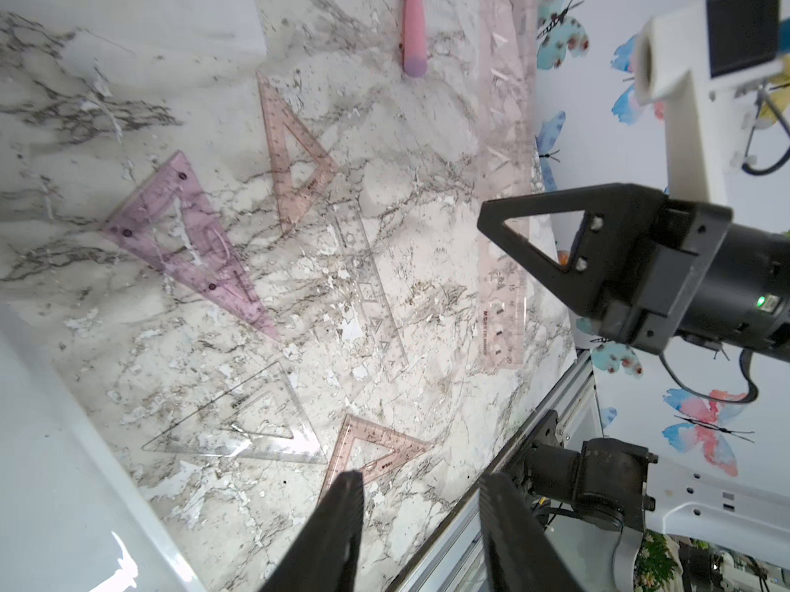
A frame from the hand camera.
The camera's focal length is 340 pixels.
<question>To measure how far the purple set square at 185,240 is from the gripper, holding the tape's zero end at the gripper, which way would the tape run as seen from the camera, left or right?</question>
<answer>left</answer>
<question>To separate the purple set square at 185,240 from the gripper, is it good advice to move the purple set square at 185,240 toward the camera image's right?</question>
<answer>no</answer>
